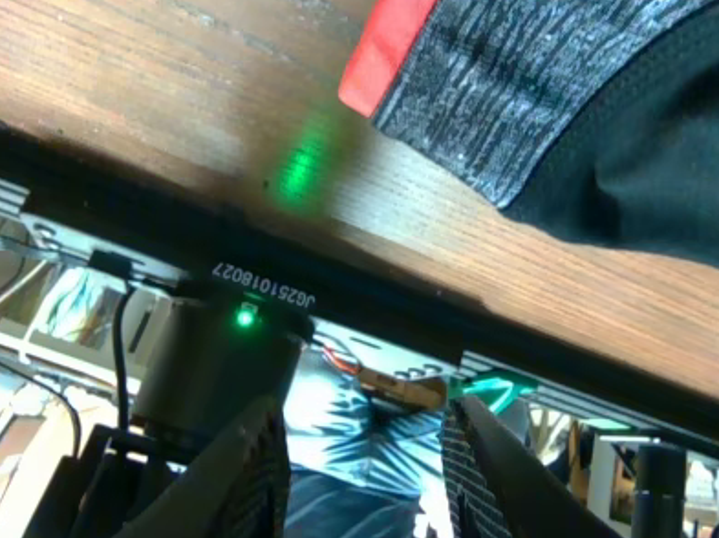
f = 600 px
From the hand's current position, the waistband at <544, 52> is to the right.
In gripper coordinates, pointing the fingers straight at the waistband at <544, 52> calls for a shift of 0.035 metres right and 0.051 metres up.
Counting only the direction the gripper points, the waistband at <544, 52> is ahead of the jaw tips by 0.043 metres.
